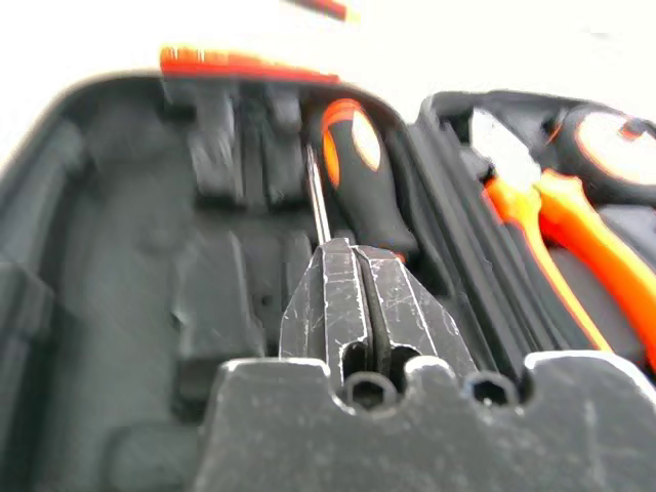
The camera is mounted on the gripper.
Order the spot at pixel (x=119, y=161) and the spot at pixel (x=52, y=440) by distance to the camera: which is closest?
Of the spot at pixel (x=119, y=161) and the spot at pixel (x=52, y=440), the one in front from the camera's view is the spot at pixel (x=52, y=440).

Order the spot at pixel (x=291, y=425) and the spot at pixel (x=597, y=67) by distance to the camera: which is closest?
Of the spot at pixel (x=291, y=425) and the spot at pixel (x=597, y=67), the one in front from the camera's view is the spot at pixel (x=291, y=425).

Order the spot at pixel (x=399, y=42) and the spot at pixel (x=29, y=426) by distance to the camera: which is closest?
Of the spot at pixel (x=399, y=42) and the spot at pixel (x=29, y=426), the one in front from the camera's view is the spot at pixel (x=29, y=426).

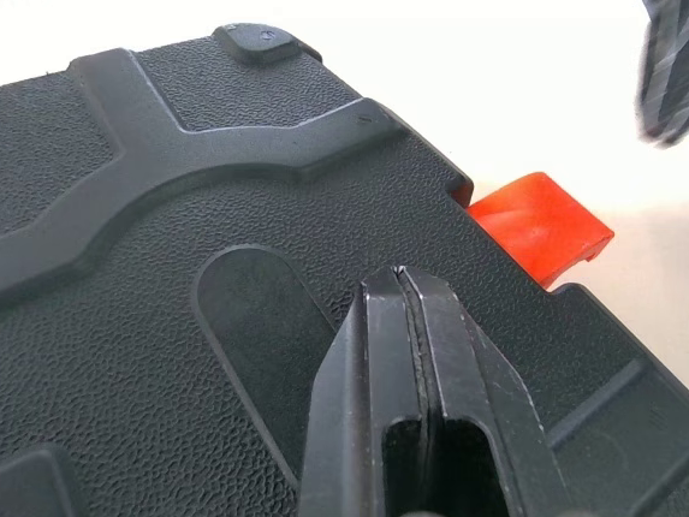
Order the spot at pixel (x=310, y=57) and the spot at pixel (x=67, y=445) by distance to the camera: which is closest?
Of the spot at pixel (x=310, y=57) and the spot at pixel (x=67, y=445), the one in front from the camera's view is the spot at pixel (x=67, y=445).

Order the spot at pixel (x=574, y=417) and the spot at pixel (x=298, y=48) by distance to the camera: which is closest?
Of the spot at pixel (x=574, y=417) and the spot at pixel (x=298, y=48), the one in front from the camera's view is the spot at pixel (x=574, y=417).

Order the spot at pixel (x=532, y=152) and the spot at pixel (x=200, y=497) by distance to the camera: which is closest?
Of the spot at pixel (x=532, y=152) and the spot at pixel (x=200, y=497), the one in front from the camera's view is the spot at pixel (x=200, y=497).

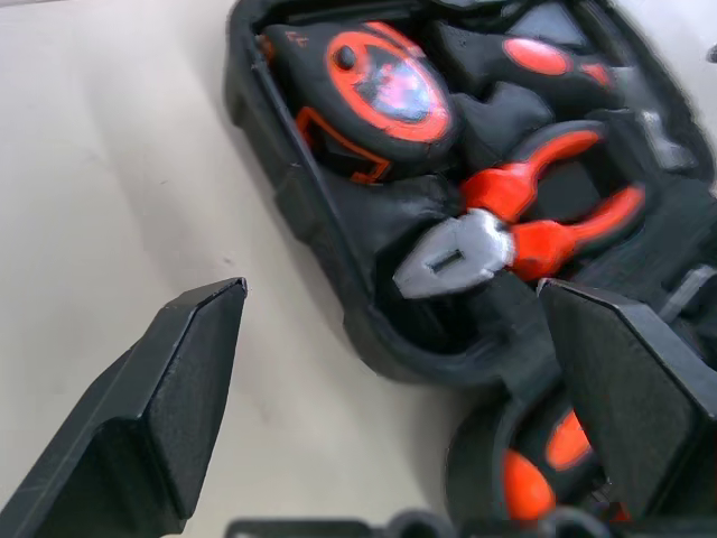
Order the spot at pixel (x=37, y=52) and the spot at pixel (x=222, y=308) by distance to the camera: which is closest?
Of the spot at pixel (x=37, y=52) and the spot at pixel (x=222, y=308), the one in front from the camera's view is the spot at pixel (x=222, y=308).

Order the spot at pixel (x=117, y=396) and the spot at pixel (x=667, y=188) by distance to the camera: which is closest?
Of the spot at pixel (x=117, y=396) and the spot at pixel (x=667, y=188), the one in front from the camera's view is the spot at pixel (x=117, y=396).

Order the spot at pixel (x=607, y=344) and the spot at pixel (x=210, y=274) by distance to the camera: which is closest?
Of the spot at pixel (x=607, y=344) and the spot at pixel (x=210, y=274), the one in front from the camera's view is the spot at pixel (x=607, y=344).

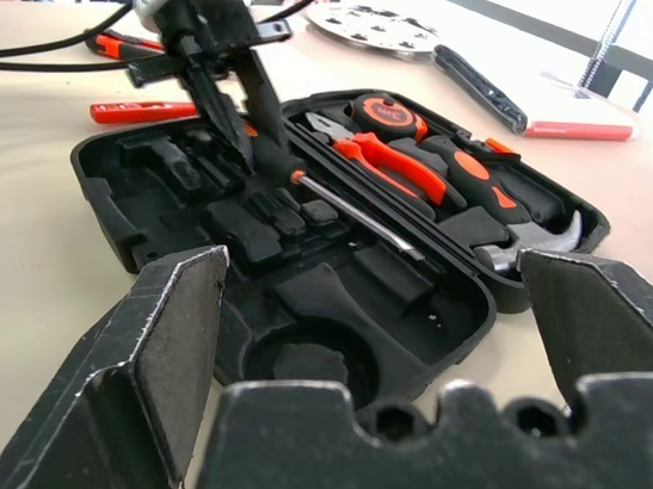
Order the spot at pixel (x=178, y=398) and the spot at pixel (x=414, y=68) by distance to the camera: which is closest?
Of the spot at pixel (x=178, y=398) and the spot at pixel (x=414, y=68), the one in front from the camera's view is the spot at pixel (x=178, y=398).

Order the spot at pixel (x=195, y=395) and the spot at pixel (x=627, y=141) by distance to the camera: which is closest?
Of the spot at pixel (x=195, y=395) and the spot at pixel (x=627, y=141), the one in front from the camera's view is the spot at pixel (x=195, y=395).

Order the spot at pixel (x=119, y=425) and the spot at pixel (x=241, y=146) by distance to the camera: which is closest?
Of the spot at pixel (x=119, y=425) and the spot at pixel (x=241, y=146), the one in front from the camera's view is the spot at pixel (x=119, y=425).

